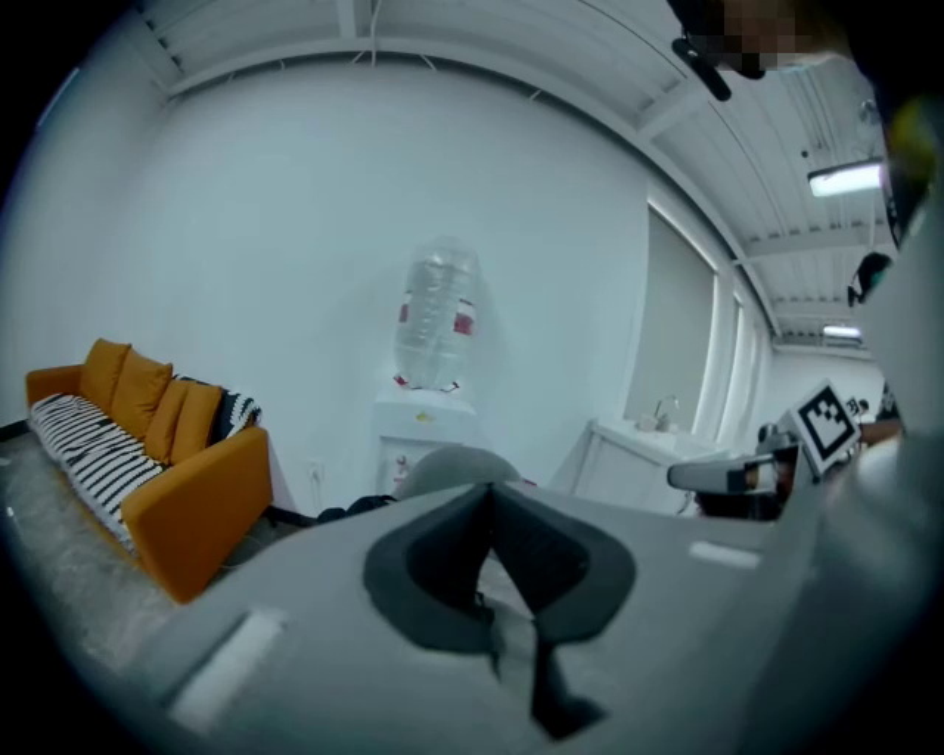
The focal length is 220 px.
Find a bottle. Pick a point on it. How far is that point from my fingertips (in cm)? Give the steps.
Where the fingertips would meet: at (494, 478), depth ~ 11.0 cm
Bottle: at (437, 313), depth ~ 62.0 cm
Forward = object depth - fingertip depth = 62.0 - 11.0 = 51.0 cm
Right of the fingertips ~ -12.7 cm
Down from the fingertips ~ -23.3 cm
Total distance = sqrt(forward**2 + right**2 + down**2) = sqrt(51.0**2 + (-12.7)**2 + (-23.3)**2) = 57.5 cm
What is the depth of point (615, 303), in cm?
107.3
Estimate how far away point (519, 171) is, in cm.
85.3
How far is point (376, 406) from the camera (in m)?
0.56
